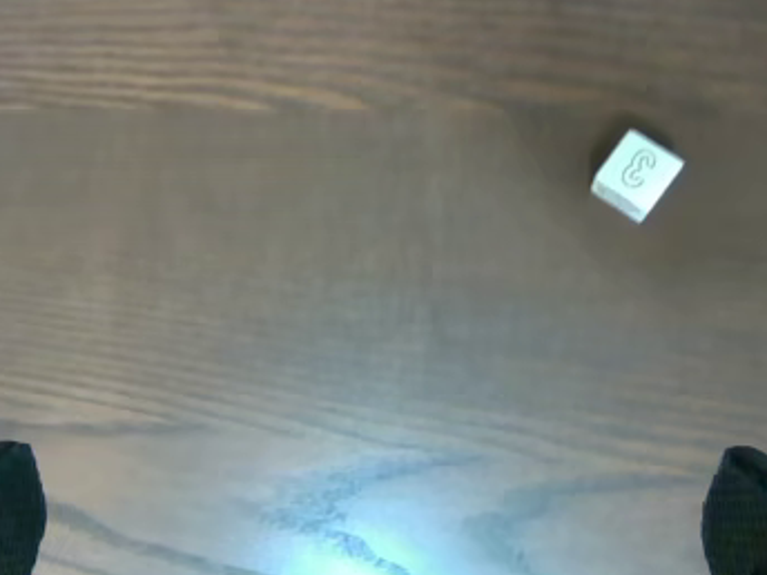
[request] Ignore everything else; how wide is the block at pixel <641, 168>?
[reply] 29 millimetres
